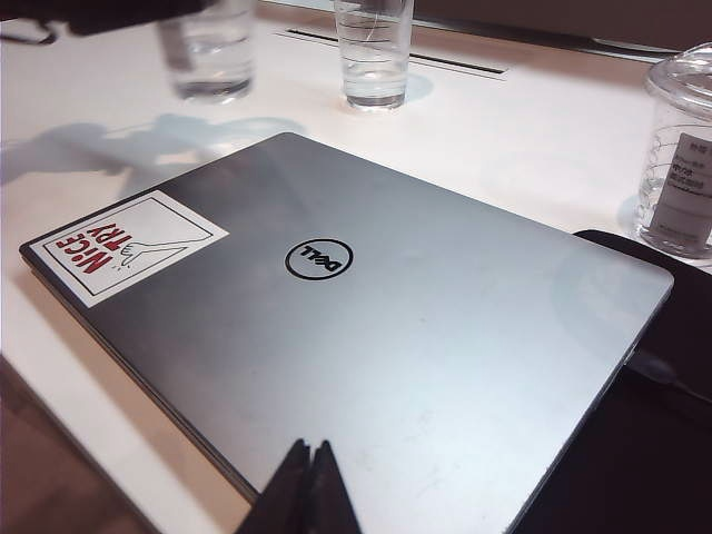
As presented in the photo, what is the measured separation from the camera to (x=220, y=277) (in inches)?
11.16

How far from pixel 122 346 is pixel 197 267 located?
0.063 metres

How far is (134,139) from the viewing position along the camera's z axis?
48.8 cm

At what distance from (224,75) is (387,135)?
160mm

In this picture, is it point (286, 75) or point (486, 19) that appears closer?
point (286, 75)

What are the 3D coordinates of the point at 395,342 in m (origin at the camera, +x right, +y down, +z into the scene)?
(0.016, 0.037, 0.240)

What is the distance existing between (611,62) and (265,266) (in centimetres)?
55.1

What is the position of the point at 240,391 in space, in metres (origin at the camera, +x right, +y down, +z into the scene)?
(-0.053, 0.055, 0.222)

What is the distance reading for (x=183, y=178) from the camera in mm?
377

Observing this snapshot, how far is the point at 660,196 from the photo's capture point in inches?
11.81

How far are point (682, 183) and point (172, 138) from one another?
16.61 inches

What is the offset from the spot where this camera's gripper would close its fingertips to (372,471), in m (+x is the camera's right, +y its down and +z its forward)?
(0.013, 0.040, 0.094)

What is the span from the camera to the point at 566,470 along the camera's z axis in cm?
20.6

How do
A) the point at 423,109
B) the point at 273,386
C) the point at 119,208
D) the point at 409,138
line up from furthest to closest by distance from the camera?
the point at 423,109 > the point at 409,138 > the point at 119,208 > the point at 273,386

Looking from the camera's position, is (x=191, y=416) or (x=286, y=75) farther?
(x=286, y=75)

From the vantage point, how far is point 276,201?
1.136 feet

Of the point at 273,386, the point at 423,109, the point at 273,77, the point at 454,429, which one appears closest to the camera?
the point at 454,429

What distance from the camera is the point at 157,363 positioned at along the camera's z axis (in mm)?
237

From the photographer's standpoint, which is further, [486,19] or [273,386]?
[486,19]

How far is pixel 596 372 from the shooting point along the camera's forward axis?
0.731 feet

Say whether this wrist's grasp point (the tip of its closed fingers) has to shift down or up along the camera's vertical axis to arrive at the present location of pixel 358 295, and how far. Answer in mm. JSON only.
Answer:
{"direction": "up", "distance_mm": 21}

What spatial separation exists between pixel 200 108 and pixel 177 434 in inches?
16.21

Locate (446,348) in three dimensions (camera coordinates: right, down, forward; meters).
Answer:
(0.039, 0.039, 0.236)

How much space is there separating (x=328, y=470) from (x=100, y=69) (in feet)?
2.392

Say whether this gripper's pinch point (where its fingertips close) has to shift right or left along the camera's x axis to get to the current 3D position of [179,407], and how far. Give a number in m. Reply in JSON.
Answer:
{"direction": "left", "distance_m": 0.069}

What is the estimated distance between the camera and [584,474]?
0.668 ft

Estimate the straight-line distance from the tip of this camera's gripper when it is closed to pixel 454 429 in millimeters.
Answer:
120
